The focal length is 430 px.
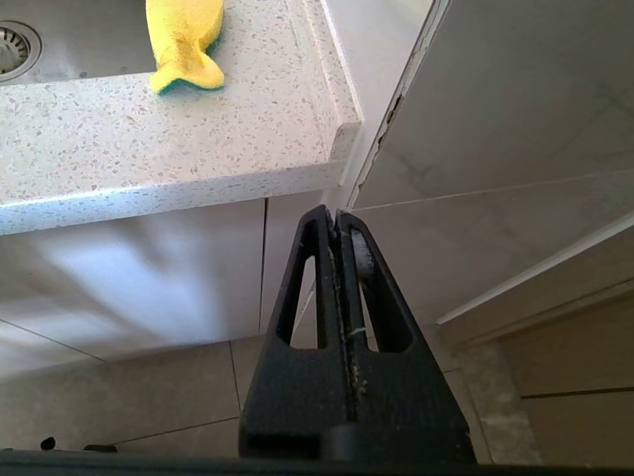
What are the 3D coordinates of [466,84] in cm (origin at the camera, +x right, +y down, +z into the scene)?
(8.0, -8.2, 23.1)

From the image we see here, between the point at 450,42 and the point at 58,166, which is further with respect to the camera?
the point at 58,166

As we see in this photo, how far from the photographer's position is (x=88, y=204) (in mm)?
282

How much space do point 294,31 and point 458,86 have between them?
17.3 centimetres

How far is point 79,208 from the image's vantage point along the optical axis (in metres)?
0.282

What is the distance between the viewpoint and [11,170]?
27.0 cm

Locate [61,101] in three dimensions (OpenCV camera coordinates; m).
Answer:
(-0.187, -0.099, 0.295)

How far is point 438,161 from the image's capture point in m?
0.308

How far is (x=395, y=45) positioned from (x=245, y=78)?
0.149 meters

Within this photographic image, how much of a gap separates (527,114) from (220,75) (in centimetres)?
21.1

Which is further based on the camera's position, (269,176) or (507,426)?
(507,426)

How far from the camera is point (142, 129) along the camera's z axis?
0.296 m

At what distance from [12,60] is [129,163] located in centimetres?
42.4

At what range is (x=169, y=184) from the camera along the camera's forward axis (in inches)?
11.25

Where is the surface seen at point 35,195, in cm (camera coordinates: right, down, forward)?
(-18.6, -2.8, 26.7)

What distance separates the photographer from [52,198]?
26.9 cm

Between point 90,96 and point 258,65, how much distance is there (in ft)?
0.423

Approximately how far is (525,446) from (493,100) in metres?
1.138

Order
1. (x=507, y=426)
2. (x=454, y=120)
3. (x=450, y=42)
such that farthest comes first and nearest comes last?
(x=507, y=426)
(x=454, y=120)
(x=450, y=42)

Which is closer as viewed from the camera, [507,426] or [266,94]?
[266,94]

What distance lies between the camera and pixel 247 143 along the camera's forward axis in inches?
12.01

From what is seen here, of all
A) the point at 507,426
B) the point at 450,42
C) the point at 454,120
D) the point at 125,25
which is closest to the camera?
the point at 450,42

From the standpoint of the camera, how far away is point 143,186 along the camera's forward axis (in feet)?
0.923
